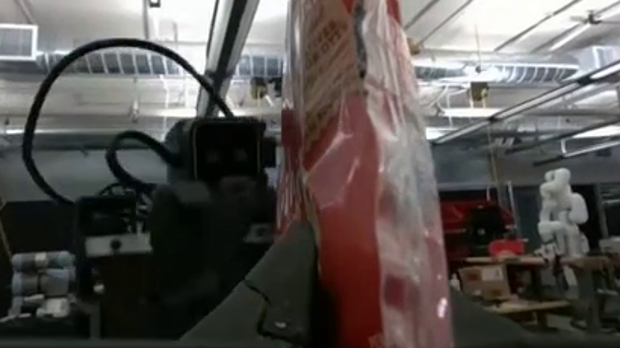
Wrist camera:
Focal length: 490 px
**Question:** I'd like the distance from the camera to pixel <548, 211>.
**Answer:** 319.8 centimeters.

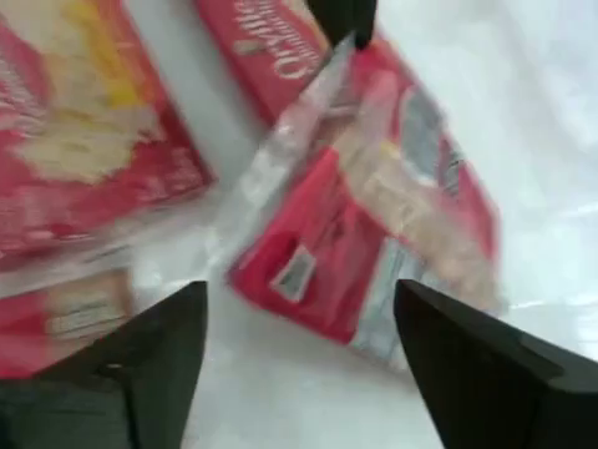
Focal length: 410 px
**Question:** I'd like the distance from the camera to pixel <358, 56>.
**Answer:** 11.8 centimeters.

